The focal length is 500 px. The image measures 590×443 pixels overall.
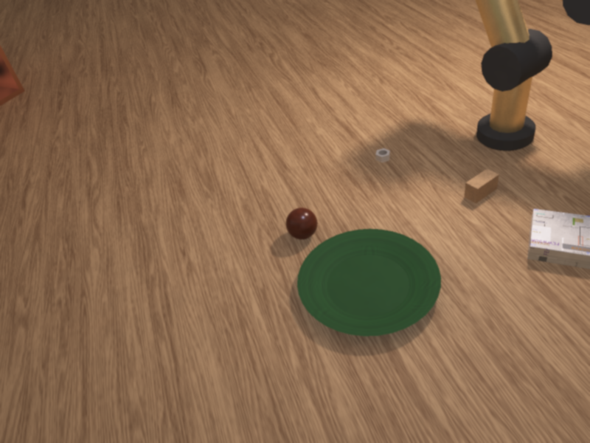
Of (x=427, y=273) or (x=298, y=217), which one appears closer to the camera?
(x=427, y=273)

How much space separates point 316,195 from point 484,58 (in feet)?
1.56

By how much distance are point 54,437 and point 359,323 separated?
20.61 inches

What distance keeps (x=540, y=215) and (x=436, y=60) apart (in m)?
0.80

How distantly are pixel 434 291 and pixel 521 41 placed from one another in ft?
1.90

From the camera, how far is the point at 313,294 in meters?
0.92

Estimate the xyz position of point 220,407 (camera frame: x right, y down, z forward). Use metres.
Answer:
(-0.119, 0.294, 0.792)

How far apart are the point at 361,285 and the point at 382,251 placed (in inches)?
3.70

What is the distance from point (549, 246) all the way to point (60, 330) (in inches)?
36.41

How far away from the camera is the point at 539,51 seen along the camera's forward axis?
1.06m

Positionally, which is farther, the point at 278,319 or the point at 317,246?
the point at 317,246

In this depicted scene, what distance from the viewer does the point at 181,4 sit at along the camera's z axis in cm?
241.9

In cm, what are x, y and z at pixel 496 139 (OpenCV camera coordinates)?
(47.2, -19.1, 117.2)

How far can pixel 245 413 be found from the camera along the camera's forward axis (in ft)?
2.56

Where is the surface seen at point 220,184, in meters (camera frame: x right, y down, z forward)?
(-0.184, -0.091, 1.246)

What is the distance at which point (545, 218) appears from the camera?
3.131ft

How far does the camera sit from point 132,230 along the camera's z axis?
1159 mm

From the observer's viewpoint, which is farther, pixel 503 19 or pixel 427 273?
pixel 503 19

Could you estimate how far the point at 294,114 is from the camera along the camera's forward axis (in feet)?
4.79

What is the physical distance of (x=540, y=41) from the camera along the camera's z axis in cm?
106.5

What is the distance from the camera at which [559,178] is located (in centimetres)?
108.5
